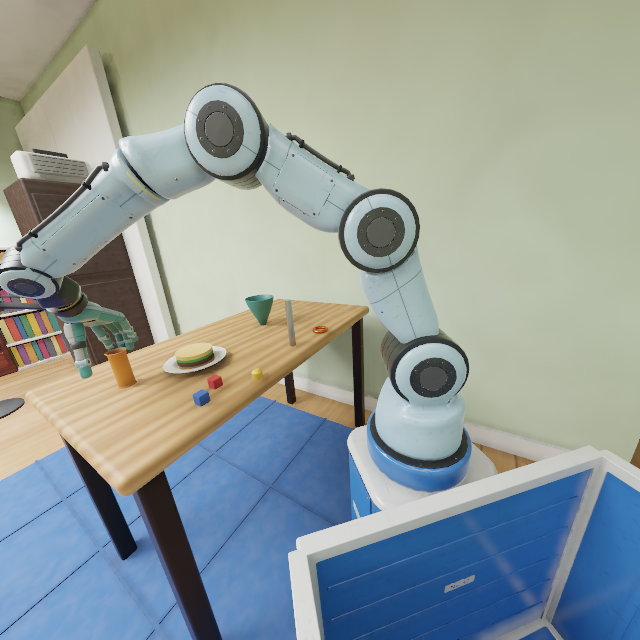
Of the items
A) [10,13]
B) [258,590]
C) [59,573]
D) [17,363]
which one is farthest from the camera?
[17,363]

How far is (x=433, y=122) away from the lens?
102.5 centimetres

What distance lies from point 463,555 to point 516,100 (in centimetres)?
132.4

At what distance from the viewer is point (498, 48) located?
87.3 cm

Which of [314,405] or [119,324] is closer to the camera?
[119,324]

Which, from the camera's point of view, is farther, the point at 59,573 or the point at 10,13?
the point at 10,13

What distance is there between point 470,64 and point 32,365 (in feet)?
13.513

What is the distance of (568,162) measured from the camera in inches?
34.21

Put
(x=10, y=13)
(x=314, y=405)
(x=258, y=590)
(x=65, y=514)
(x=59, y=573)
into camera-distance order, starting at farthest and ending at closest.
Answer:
(x=10, y=13)
(x=314, y=405)
(x=65, y=514)
(x=59, y=573)
(x=258, y=590)

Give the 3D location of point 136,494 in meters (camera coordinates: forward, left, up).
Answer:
(0.465, 0.334, -0.318)

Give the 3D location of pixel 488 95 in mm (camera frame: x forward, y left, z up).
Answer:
(920, -608, 810)

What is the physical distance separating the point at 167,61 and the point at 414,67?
1.619 meters

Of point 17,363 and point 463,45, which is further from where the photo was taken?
point 17,363

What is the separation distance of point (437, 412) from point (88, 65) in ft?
10.029

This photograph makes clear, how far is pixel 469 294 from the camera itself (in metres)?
1.144

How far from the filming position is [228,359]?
2.648 ft

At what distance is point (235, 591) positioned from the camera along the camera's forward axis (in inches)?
32.03

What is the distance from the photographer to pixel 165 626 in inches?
29.52

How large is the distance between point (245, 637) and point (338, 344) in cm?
120.0

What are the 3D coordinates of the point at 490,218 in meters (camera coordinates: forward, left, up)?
(1.023, -0.684, 0.407)

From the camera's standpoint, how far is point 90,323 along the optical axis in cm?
60.6

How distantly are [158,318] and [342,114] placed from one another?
228.2cm

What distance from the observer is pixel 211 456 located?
4.382 feet
